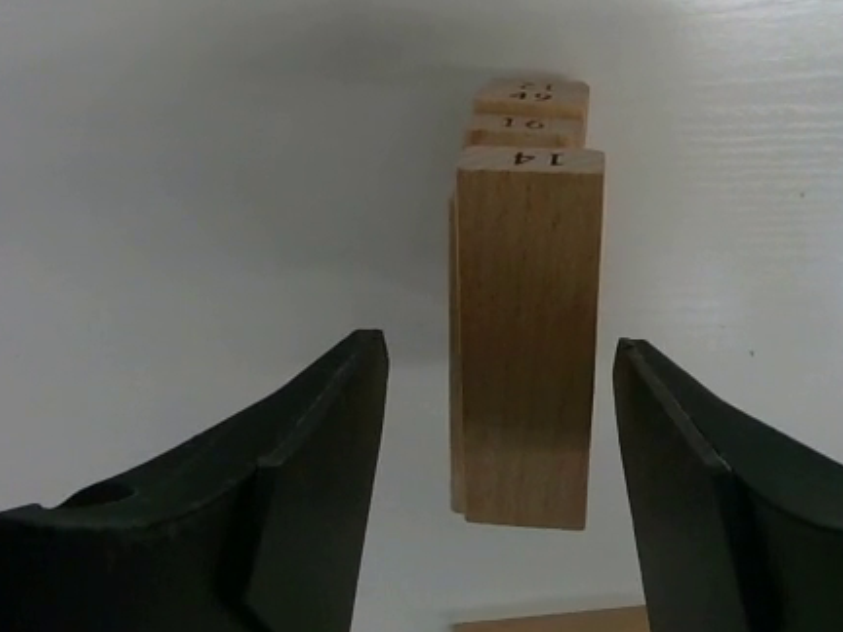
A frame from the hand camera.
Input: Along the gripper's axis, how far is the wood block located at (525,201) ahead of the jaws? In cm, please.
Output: 0.7 cm
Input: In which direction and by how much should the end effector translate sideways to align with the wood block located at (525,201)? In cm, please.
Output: right: 0.6 cm
